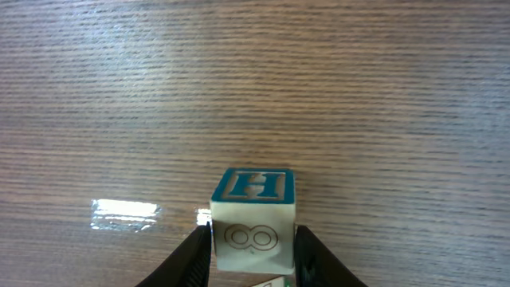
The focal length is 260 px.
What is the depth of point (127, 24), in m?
0.104
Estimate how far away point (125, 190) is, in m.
0.128
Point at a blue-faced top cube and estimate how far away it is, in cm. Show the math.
Location: (250, 186)
Opposite edges: (218, 186), (294, 186)
Size in the image = 294 − 218 = 76 px
Actual size ≈ 2.9 cm
Depth = focal length × actual size ÷ size in the image = 260 × 2.9 ÷ 76 = 9.9 cm
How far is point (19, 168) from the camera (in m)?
0.131
